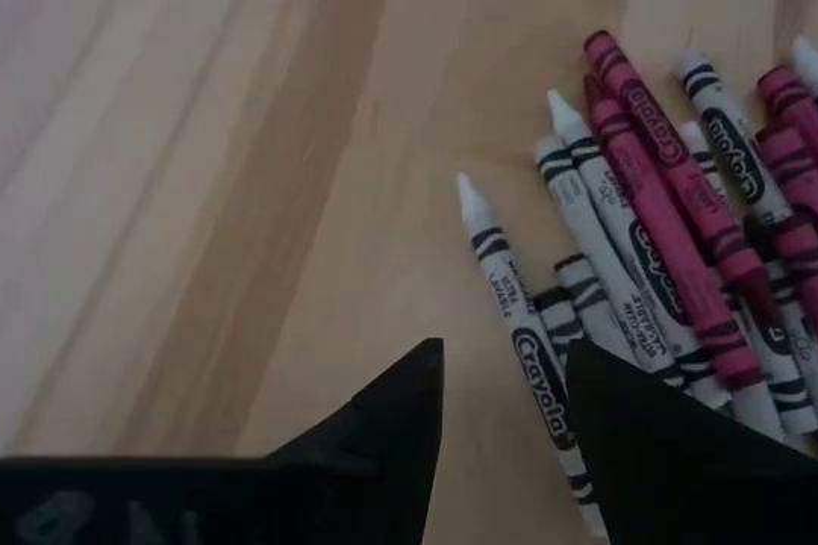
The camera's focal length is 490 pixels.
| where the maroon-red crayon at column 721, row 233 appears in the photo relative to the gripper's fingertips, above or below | above |
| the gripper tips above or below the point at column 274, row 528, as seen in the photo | above |
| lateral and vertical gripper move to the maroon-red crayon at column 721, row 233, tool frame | right by 51 millimeters / up by 25 millimeters |
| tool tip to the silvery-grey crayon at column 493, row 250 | 29 millimeters |
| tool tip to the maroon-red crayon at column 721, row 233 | 60 millimeters |
